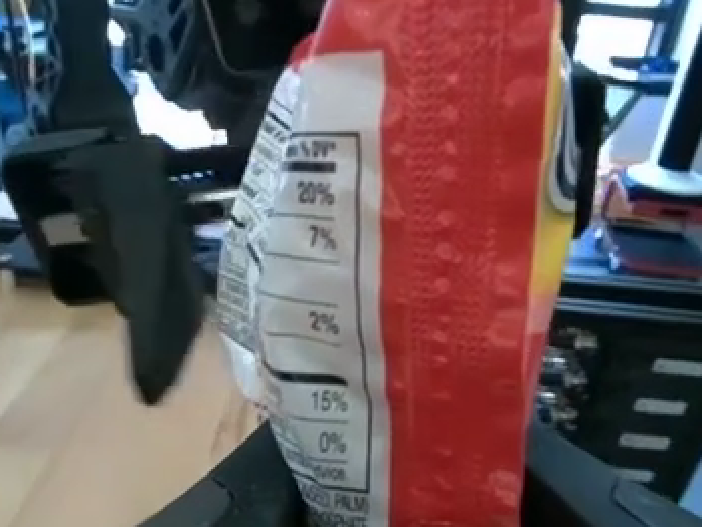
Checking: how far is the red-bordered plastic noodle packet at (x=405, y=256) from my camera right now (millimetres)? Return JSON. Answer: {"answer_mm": 63}
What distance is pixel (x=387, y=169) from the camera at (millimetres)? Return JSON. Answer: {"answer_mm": 63}
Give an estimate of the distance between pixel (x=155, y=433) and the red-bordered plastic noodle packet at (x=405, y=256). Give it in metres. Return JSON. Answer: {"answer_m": 0.392}
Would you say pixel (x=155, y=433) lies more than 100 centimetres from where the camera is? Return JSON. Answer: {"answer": false}
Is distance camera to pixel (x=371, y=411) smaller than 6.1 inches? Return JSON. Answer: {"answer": true}
